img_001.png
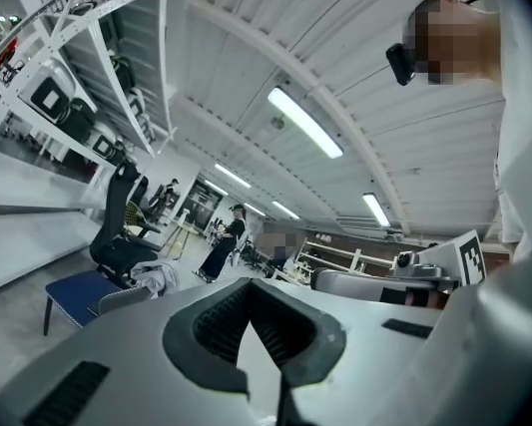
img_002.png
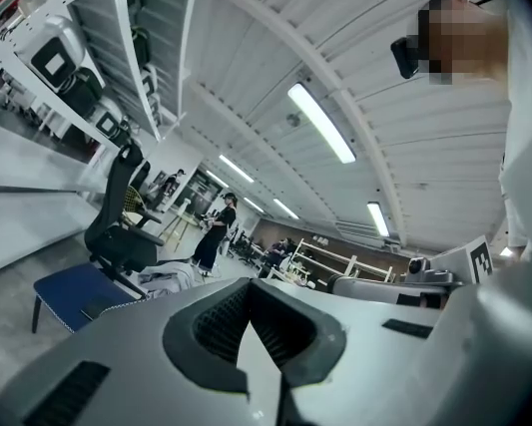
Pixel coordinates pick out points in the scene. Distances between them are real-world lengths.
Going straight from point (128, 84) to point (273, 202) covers 4.67 m.
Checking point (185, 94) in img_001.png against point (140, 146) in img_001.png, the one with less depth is point (140, 146) in img_001.png.
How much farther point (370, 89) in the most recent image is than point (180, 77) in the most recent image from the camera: 0.26 m.
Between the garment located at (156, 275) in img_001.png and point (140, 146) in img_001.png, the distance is 1.87 m.
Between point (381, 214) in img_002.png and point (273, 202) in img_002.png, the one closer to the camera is point (381, 214) in img_002.png.
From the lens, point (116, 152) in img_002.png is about 0.84 m away.
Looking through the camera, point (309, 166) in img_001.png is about 3.02 m away.
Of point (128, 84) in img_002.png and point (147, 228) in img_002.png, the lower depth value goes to point (128, 84) in img_002.png.
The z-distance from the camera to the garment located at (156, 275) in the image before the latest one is 0.39 m.
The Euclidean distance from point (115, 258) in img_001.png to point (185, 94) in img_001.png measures 3.13 m.
